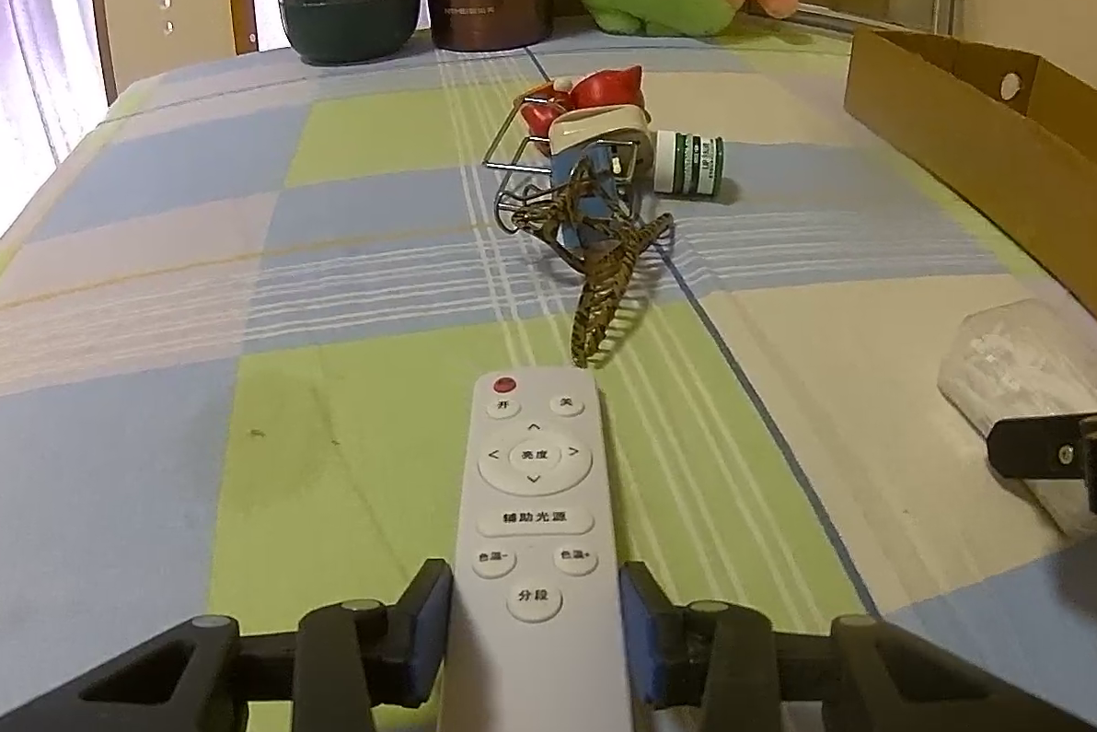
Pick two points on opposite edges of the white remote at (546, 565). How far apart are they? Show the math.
Actual size ≈ 3.6 cm
Opposite edges: (455, 565), (616, 565)
Apparent size = 616 − 455 = 161 px
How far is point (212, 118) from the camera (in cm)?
44.4
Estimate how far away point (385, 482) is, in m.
0.199
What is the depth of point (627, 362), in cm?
23.6
